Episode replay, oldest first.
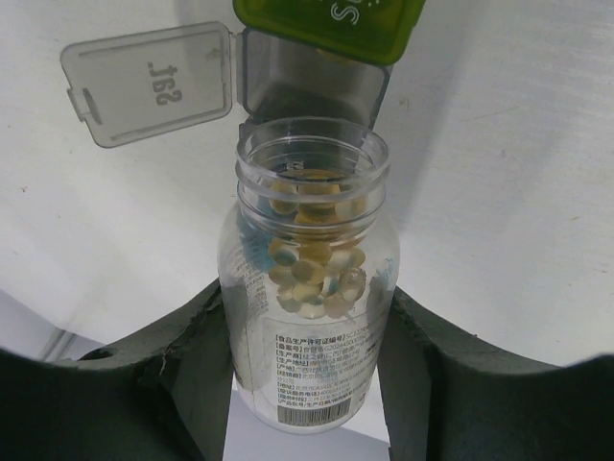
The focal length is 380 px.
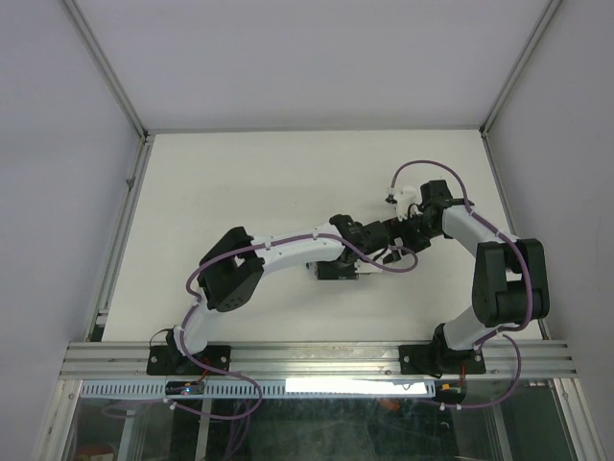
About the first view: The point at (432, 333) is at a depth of 3.4 inches.
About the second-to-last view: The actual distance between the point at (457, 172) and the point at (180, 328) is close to 4.1 inches.
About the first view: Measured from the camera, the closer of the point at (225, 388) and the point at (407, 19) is the point at (407, 19).
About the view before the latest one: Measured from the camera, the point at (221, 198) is 7.5 inches away.
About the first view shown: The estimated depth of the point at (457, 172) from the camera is 5.2 inches.
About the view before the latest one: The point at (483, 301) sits 7.5 inches from the camera.
